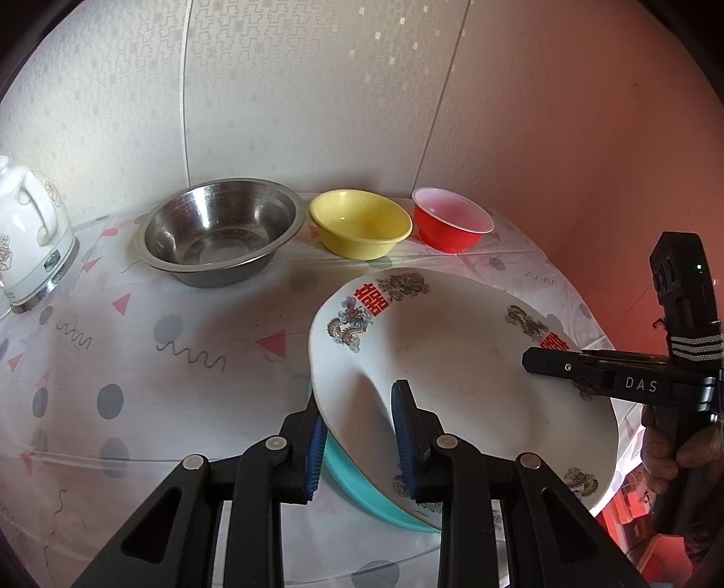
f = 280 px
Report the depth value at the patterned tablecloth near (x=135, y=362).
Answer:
I'd say 17.3 centimetres.
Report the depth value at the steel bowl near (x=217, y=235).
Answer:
I'd say 28.9 centimetres.
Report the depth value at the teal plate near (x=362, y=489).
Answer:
I'd say 15.3 centimetres.
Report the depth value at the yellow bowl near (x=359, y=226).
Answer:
I'd say 34.2 centimetres.
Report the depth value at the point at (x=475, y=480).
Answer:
I'd say 6.1 centimetres.
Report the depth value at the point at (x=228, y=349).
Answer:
I'd say 20.3 centimetres.
